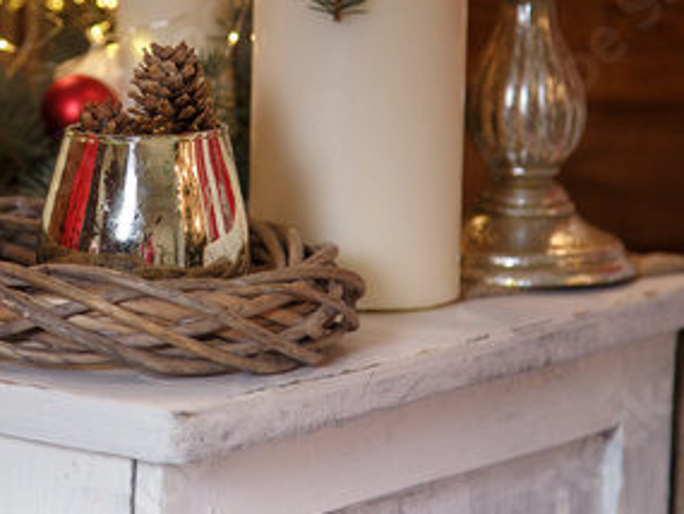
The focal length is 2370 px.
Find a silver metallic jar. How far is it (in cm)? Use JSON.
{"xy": [147, 205], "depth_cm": 115.5}
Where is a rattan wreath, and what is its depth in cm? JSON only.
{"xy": [116, 308], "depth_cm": 109.3}
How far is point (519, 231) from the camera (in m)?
1.365
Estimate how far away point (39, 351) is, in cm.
110.8
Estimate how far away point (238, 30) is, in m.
1.378
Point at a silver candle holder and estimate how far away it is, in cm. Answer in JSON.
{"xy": [536, 104], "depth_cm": 135.9}
